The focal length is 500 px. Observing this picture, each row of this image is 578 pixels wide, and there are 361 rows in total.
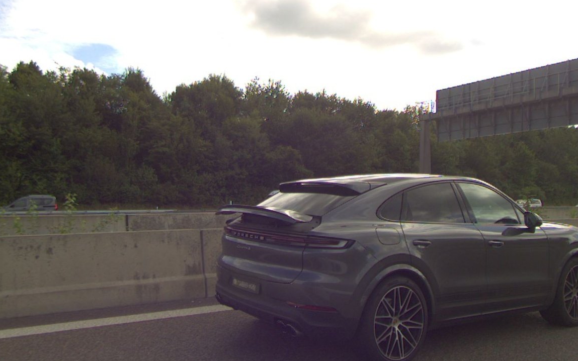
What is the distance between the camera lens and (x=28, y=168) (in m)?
44.8

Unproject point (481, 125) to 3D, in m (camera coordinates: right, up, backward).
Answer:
(13.96, 3.87, -37.90)

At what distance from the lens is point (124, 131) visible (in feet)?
168

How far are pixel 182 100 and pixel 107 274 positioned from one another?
202 feet

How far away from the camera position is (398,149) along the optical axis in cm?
7613

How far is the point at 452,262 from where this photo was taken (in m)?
4.78

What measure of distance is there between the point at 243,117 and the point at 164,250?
5952 centimetres

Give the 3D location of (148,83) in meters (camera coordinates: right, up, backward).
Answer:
(-18.17, 12.01, -62.32)

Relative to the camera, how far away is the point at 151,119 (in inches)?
2105

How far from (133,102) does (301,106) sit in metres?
22.0

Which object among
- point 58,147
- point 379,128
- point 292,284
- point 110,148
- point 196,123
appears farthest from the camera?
point 379,128

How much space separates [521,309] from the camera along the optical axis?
646 cm

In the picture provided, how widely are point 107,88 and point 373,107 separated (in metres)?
42.3

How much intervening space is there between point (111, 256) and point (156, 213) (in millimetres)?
24390

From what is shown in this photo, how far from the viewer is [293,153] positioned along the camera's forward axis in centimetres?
6054

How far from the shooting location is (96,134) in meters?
48.8

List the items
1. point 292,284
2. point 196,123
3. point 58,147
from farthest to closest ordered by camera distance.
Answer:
point 196,123
point 58,147
point 292,284

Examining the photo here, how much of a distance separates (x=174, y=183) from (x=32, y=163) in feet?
46.0

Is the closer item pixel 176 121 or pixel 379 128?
pixel 176 121

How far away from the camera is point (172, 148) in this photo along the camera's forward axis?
53.0m

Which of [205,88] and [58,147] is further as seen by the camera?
[205,88]

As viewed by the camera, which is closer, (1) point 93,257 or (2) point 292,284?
(1) point 93,257

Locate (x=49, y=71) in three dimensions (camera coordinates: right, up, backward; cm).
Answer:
(-2724, 1196, -5404)
